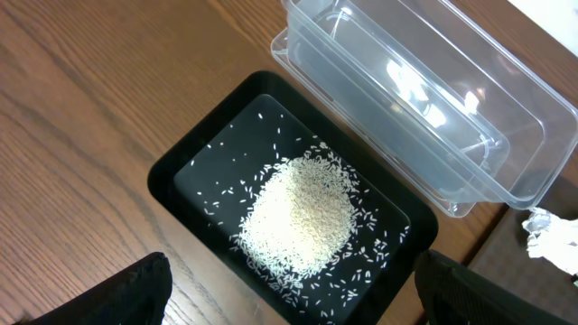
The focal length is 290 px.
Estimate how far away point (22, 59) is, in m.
0.34
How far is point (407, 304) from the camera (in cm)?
33.2
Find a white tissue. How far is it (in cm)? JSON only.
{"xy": [553, 238], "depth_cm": 34.0}
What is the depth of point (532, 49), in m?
0.44
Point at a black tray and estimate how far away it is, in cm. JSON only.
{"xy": [264, 96], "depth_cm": 36.5}
